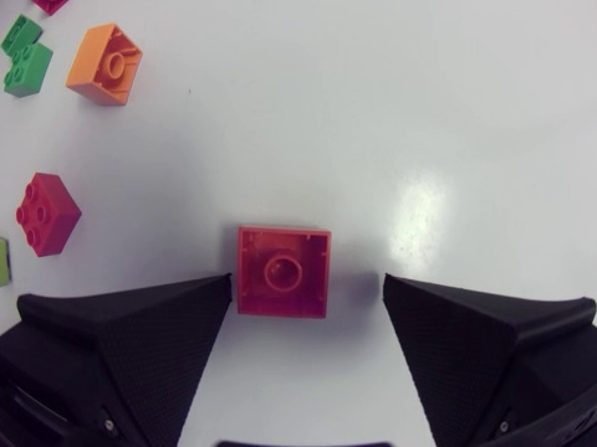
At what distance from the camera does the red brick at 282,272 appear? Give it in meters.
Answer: Maybe 0.110 meters.
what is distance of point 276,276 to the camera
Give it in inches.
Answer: About 4.3 inches from the camera.
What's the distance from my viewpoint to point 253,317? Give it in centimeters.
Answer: About 12.1 centimeters from the camera.
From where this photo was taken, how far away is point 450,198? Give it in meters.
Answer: It's roughly 0.120 meters from the lens.
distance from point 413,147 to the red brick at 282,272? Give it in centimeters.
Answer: Straight line: 8.0 centimeters.
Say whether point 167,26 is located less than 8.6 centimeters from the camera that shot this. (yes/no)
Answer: no
